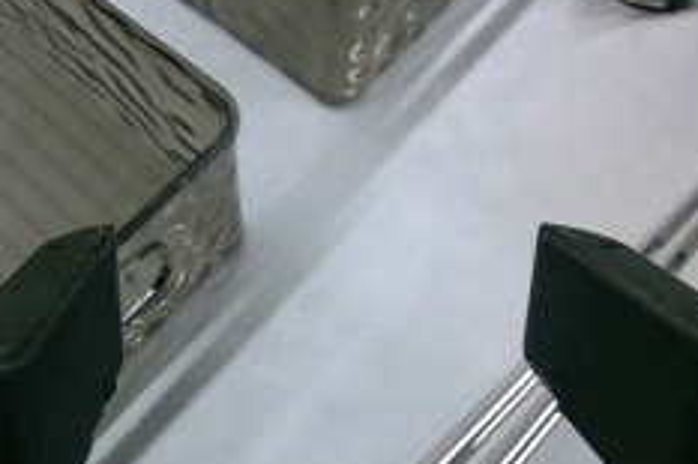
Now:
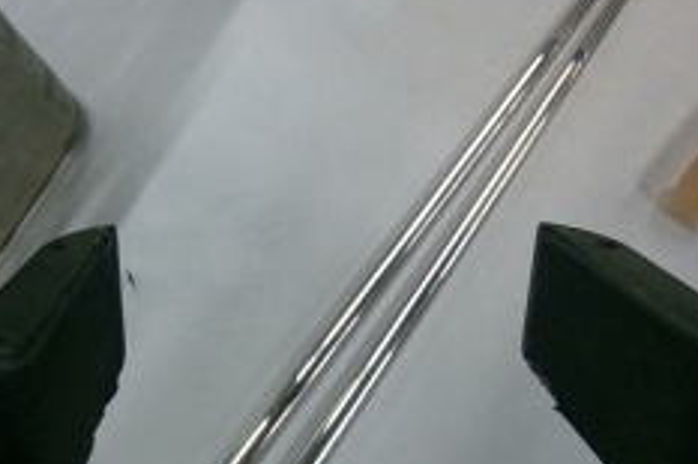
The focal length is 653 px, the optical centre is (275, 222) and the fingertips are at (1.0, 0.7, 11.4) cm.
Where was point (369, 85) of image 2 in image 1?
[493, 249]
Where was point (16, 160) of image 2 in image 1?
[194, 260]
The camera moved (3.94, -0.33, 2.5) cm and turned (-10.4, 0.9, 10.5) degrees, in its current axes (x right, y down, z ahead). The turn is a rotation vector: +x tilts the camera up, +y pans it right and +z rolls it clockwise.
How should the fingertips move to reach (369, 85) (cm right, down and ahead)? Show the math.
In image 1: (493, 249)
Lens distortion: small
Corrected for the turn = (493, 249) rotated by (10.4, -0.9, -10.5) degrees = (475, 91)
Shift in x = 475 - 369 = 106 px
Pixels from centre = 475 - 275 = 200 px
Depth = (focal length × move right - pixels from centre × move ahead) / shift = (653 × 3.94 - 200 × 2.5) / 106 = (2572.82 - 500) / 106 = 2072.82 / 106 = 19.6 cm
Right of the camera = (x - centre x) × depth / focal length = (369 - 275) × 19.6 / 653 = 2.8 cm
Down from the camera = (y - centre y) × depth / focal length = (85 - 222) × 19.6 / 653 = -4.1 cm
From the fingertips = (right, down, depth) - fingertips = (2.8, -4.1, 19.6) - (1.0, 0.7, 11.4) = (1.8, -4.8, 8.2) cm
Between the fingers? no
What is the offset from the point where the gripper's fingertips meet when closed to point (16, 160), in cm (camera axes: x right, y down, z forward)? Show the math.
In image 1: (194, 260)
Lens distortion: small
Corrected for the turn = (194, 260) rotated by (10.4, -0.9, -10.5) degrees = (181, 157)
Shift in x = 181 - 16 = 165 px
Pixels from centre = 181 - 275 = -94 px
Depth = (focal length × move right - pixels from centre × move ahead) / shift = (653 × 3.94 - (-94) × 2.5) / 165 = (2572.82 - (-235)) / 165 = 2807.82 / 165 = 17.0 cm
Right of the camera = (x - centre x) × depth / focal length = (16 - 275) × 17.0 / 653 = -6.7 cm
Down from the camera = (y - centre y) × depth / focal length = (160 - 222) × 17.0 / 653 = -1.6 cm
From the fingertips = (right, down, depth) - fingertips = (-6.7, -1.6, 17.0) - (1.0, 0.7, 11.4) = (-7.7, -2.3, 5.6) cm
Between the fingers? no
